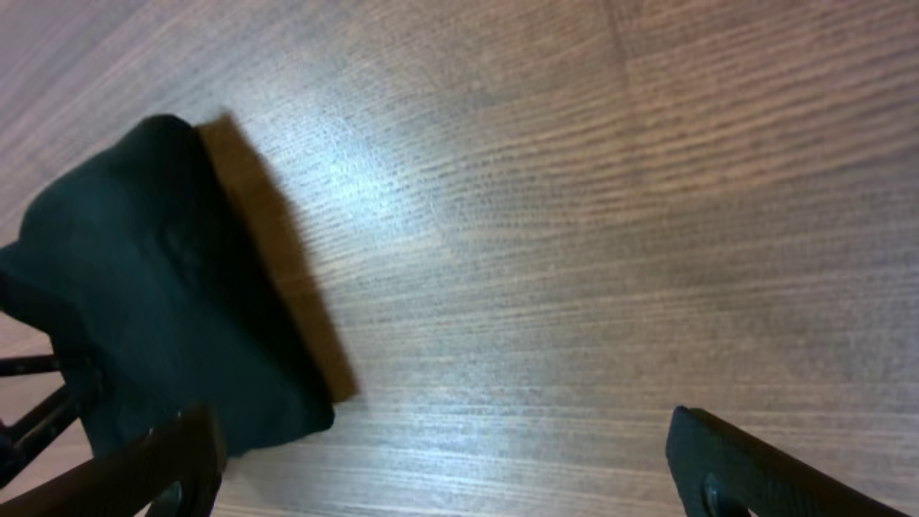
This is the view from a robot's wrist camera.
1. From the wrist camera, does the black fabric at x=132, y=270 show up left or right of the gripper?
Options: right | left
left
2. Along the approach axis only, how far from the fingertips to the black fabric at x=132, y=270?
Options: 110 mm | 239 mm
110 mm
